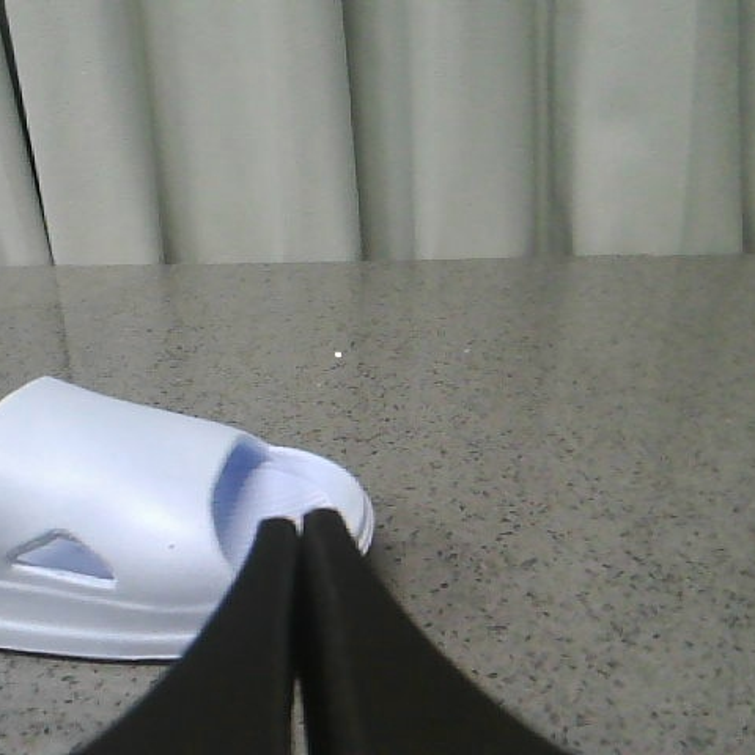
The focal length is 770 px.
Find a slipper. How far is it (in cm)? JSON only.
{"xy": [84, 527], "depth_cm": 22.2}
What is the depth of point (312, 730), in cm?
9.6
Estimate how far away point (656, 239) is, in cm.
60.2
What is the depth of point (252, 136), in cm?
61.5
